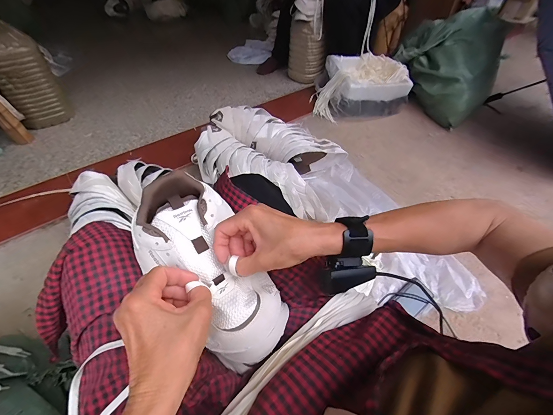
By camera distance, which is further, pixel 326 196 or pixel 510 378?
pixel 326 196

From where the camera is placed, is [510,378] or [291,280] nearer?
[510,378]

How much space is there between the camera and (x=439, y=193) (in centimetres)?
106.3

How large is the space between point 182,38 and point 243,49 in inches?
33.01

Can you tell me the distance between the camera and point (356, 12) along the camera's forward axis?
1.252 meters

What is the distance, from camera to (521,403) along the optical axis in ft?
0.542

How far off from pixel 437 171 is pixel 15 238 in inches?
58.85

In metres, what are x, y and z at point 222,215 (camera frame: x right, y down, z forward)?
(-0.073, 0.011, 0.365)

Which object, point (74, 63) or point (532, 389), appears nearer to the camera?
point (532, 389)

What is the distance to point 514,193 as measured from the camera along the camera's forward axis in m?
1.119

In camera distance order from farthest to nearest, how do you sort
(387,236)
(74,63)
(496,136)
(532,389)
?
(74,63) → (496,136) → (387,236) → (532,389)

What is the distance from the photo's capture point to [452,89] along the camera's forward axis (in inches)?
47.70

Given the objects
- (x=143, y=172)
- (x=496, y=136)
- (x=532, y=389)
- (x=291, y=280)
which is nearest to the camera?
(x=532, y=389)

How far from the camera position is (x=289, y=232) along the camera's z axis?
0.966 ft

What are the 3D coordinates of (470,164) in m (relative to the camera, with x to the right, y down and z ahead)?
(0.845, -0.187, 1.168)

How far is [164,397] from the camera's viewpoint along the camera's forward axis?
0.686 feet

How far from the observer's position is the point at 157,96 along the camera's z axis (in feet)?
4.299

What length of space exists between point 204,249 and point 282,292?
0.134m

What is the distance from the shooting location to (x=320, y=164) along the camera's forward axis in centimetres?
101.2

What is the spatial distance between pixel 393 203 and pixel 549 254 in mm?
770

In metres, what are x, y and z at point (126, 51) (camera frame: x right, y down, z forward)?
(-1.216, -1.266, 2.181)

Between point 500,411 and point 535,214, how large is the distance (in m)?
1.274

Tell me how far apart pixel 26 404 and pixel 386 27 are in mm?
1726
